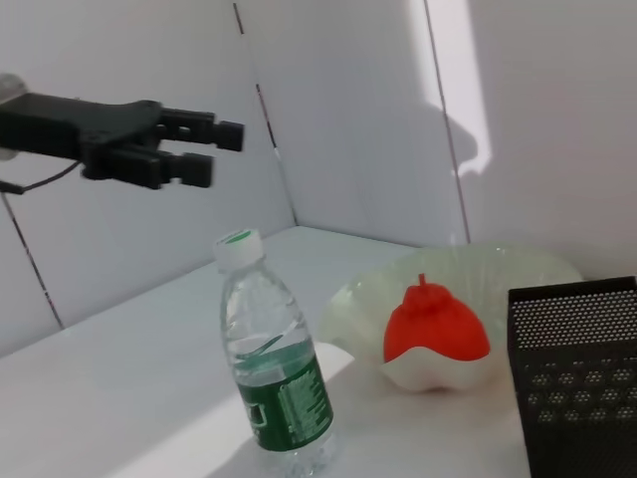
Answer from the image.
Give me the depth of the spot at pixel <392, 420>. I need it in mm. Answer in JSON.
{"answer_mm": 466}
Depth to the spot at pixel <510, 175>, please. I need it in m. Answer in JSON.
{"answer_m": 0.623}
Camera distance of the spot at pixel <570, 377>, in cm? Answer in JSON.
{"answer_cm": 30.7}
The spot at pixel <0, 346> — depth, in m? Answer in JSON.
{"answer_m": 0.838}
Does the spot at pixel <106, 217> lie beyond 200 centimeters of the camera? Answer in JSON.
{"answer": false}
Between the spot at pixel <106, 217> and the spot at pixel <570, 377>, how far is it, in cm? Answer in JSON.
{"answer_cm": 73.5}
